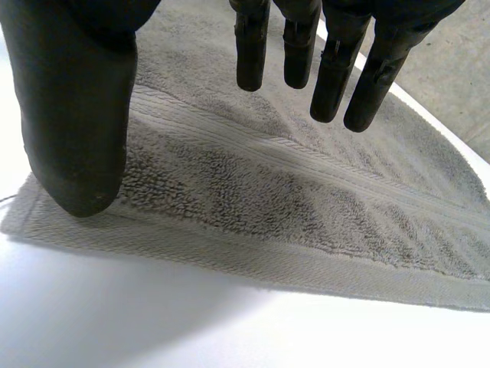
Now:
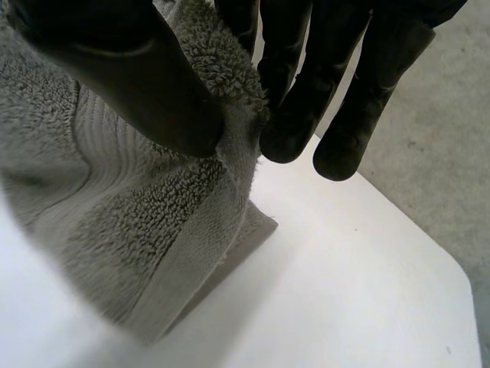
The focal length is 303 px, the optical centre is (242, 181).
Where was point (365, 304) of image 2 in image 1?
out of view
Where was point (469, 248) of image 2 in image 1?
out of view
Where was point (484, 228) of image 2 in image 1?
out of view
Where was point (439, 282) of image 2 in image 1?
out of view
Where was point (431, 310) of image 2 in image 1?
out of view
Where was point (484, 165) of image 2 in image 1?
out of view
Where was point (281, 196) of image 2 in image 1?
out of view
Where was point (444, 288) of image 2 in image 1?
out of view
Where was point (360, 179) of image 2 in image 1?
out of view
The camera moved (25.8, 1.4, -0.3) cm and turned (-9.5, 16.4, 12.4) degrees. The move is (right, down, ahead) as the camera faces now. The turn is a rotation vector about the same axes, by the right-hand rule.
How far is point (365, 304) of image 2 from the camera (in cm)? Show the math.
Same point in image 1: out of view, so can't triangulate
Depth by eye ~ 33.4 cm
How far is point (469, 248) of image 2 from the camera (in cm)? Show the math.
Same point in image 1: out of view, so can't triangulate
Depth by eye ~ 55.0 cm
